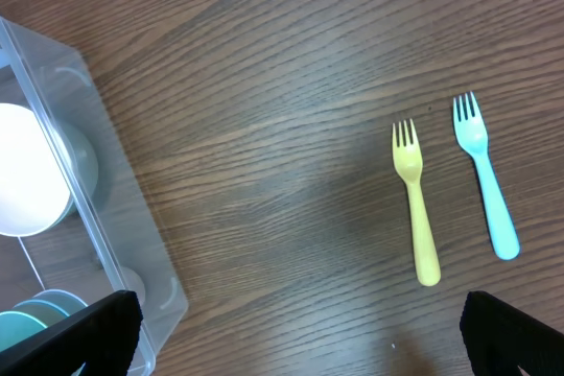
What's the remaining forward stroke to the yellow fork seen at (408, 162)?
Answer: roughly 21.9 centimeters
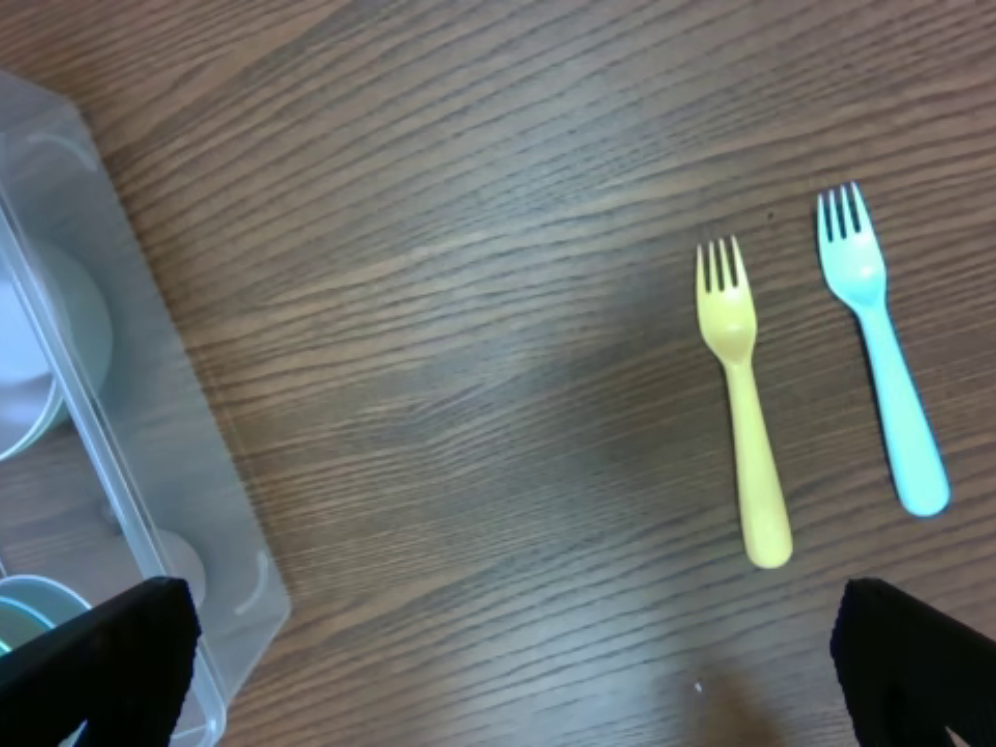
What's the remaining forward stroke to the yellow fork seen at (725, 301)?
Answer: roughly 22.3 centimeters
